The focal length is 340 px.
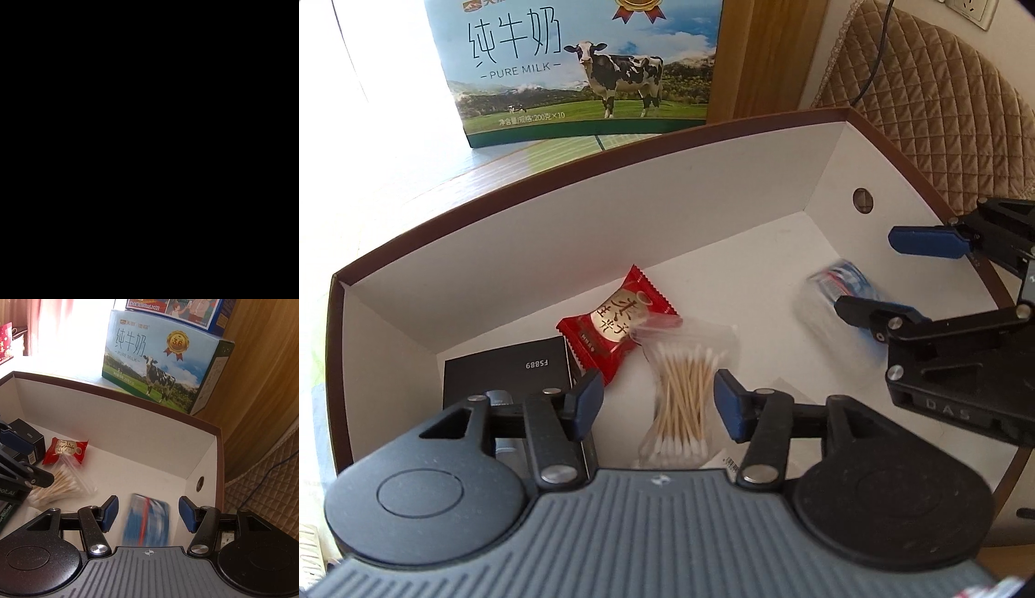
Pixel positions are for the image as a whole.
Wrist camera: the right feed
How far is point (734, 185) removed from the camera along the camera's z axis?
0.710ft

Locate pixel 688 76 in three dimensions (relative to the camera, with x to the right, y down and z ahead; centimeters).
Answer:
(2.7, -20.7, 28.3)

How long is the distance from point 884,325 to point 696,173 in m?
0.130

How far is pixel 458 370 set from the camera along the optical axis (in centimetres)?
16.9

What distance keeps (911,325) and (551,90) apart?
0.348 m

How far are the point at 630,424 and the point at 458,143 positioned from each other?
381 mm

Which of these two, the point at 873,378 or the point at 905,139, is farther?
the point at 905,139

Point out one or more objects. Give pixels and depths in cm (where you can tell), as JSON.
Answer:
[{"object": "blue packet", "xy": [837, 285], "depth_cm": 22.2}, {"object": "red candy packet", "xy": [616, 321], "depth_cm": 20.8}, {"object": "quilted tan cushion", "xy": [943, 106]}, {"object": "black carton", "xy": [505, 382], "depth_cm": 16.7}]

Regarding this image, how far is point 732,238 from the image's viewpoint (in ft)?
0.896

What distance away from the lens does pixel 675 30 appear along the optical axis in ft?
0.783

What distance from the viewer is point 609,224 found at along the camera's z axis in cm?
19.4

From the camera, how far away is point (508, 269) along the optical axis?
18.3 centimetres

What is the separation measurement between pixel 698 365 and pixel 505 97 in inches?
12.36

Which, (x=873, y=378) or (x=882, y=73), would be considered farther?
(x=882, y=73)

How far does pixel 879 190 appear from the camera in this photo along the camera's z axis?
202 millimetres

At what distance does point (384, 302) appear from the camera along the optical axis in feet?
0.487

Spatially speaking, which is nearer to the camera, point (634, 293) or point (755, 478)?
point (755, 478)

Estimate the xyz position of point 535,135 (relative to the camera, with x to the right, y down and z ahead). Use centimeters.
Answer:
(-13.8, -17.4, 33.2)
